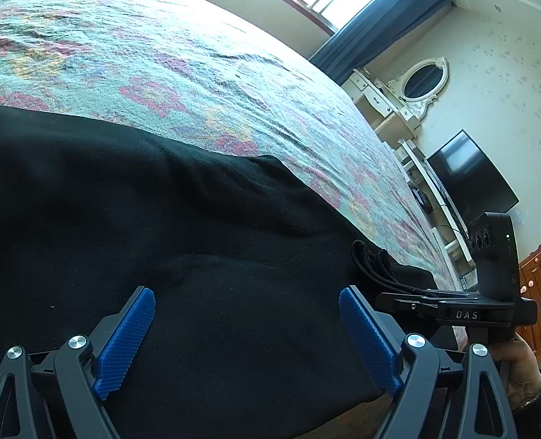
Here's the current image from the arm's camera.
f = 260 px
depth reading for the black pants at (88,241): 10.0 cm.
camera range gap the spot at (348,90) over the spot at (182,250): 265.9 cm.
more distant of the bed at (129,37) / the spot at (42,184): The bed at (129,37).
